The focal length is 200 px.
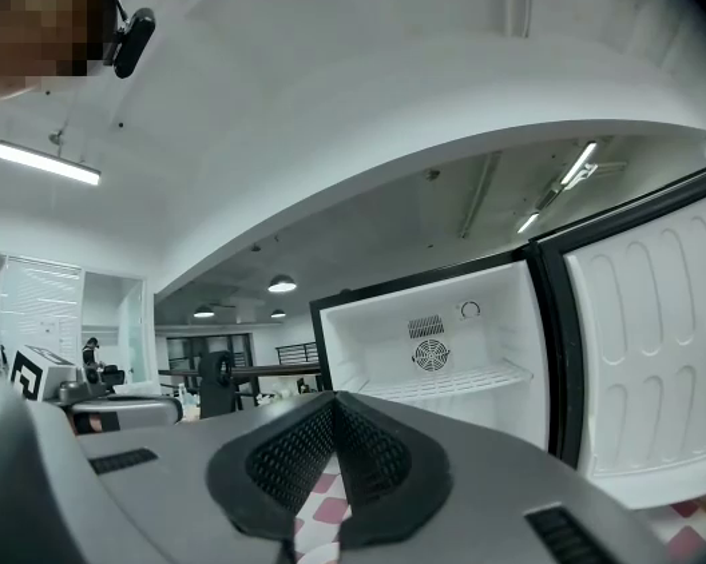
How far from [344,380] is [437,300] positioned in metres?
0.28

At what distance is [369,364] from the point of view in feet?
1.74

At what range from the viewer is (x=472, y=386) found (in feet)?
1.03

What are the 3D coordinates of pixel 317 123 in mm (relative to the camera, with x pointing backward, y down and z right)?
(-1520, -1386, -283)

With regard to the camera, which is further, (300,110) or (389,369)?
(300,110)

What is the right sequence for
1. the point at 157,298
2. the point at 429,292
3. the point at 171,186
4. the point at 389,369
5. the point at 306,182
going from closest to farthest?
the point at 429,292
the point at 389,369
the point at 306,182
the point at 171,186
the point at 157,298

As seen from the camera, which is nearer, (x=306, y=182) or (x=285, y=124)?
(x=306, y=182)

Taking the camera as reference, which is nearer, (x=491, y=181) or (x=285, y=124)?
(x=285, y=124)

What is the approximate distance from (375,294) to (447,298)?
9.10 inches

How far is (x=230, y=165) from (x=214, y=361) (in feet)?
6.78

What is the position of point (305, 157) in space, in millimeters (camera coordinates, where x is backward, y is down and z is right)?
(-1503, -1028, -371)

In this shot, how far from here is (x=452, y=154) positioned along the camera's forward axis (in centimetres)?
120.8

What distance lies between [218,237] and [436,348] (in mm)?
2141

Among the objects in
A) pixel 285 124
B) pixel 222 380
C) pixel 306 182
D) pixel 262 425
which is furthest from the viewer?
pixel 285 124

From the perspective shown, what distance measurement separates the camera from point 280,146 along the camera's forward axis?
1.63 m

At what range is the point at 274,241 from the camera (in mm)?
3464

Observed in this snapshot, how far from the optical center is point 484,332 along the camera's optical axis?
458 mm

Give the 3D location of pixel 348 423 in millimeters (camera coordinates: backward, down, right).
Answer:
(-86, 69, -1)

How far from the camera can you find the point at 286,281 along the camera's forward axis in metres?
3.43

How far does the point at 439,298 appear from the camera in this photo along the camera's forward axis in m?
0.46

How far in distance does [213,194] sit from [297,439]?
2624 mm

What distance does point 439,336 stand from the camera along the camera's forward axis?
494mm

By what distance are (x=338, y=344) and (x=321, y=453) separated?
32.2 cm
